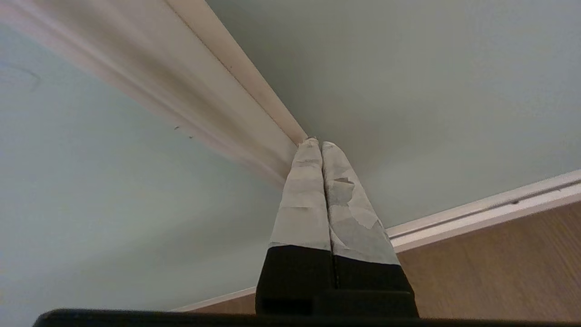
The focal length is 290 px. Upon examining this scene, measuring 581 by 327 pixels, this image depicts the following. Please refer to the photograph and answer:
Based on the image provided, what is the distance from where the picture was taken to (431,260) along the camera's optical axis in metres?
0.741

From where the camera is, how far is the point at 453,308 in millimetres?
690

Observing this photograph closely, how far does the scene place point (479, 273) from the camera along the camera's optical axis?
2.296 ft

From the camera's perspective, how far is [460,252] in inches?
28.64

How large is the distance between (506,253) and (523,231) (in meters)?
0.068

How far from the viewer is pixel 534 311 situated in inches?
25.30

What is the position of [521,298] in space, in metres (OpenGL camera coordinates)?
(0.517, -0.303, -0.658)

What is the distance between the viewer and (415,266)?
0.748 meters

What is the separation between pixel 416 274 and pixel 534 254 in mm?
269

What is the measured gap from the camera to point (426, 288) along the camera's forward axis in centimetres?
72.1

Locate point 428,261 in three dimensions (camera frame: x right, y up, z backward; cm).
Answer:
(34.3, -24.7, -74.2)

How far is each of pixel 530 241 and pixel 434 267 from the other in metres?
0.228

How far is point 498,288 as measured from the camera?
0.677 metres

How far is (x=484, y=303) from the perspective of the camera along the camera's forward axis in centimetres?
67.5

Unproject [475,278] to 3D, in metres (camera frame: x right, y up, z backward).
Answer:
(0.438, -0.273, -0.698)
